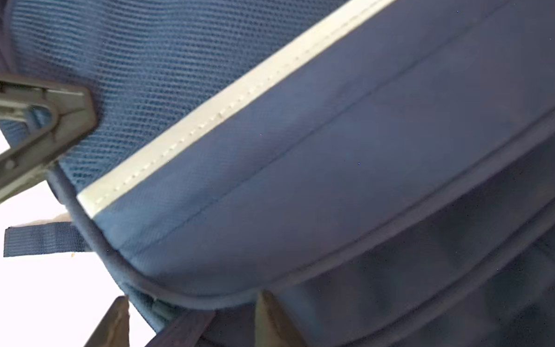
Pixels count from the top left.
please estimate depth for the spot at (261, 99)
Tell me briefly.
Depth: 0.095 m.

How much distance separates the camera from the spot at (506, 69)? Tell me briefly.
Estimated at 0.106 m.

What depth does the camera see the spot at (511, 118) at? Tell me briefly.
I'd say 0.105 m.

What is the distance between the camera and the spot at (535, 48)? Tell me briefly.
About 0.107 m.

Quick one: depth of the spot at (427, 188)? Tell me briefly.
0.105 m, roughly.

